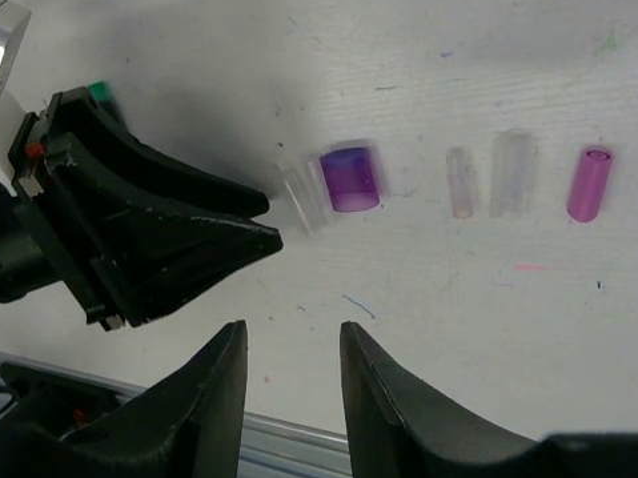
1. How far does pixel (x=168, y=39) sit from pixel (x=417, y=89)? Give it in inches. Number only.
5.6
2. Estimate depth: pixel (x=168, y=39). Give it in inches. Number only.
11.2
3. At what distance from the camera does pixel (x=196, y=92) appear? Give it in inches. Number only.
11.8
